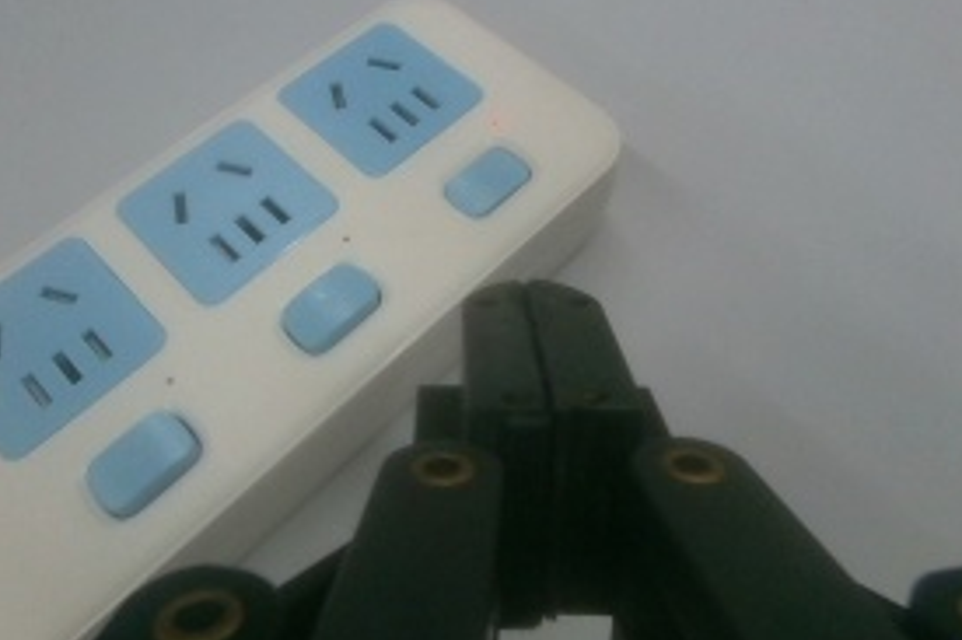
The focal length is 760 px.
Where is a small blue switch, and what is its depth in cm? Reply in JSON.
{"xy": [330, 309], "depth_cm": 14.1}
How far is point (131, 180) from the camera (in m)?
0.158
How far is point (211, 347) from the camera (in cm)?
13.9
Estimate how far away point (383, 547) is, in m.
0.062
